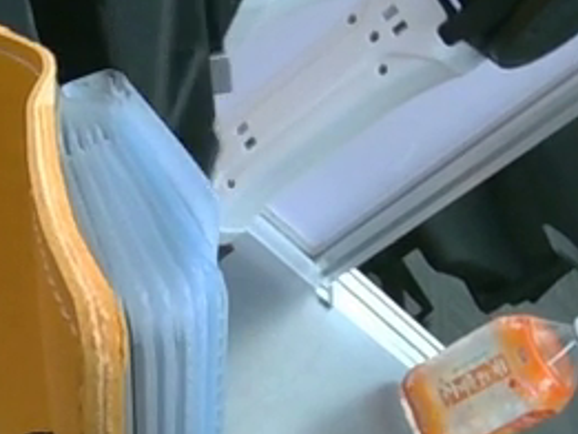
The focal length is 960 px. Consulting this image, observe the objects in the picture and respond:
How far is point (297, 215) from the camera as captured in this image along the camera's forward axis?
0.997m

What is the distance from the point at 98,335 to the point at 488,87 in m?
0.838

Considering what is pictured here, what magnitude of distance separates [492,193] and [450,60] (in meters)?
2.305

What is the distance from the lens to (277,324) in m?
0.906

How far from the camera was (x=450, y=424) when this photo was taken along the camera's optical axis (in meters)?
0.951

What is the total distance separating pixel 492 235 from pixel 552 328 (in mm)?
1752

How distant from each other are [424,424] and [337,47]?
519 mm

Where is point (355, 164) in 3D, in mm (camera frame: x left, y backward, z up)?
(-60, -957, 48)

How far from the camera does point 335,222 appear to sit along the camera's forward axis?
997mm

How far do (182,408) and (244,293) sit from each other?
2.615 ft

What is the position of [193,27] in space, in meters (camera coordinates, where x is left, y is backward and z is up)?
(0.020, -0.202, 0.038)

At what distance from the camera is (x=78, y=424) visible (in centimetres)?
9.9

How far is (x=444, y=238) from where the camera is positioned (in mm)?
2472

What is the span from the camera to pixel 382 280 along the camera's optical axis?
2837 mm

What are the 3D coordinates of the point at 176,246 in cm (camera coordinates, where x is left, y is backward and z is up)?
(1.3, -10.7, -0.3)

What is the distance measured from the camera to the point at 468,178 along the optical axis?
0.944 metres

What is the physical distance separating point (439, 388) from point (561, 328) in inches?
4.94

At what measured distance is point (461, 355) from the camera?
95.4 centimetres
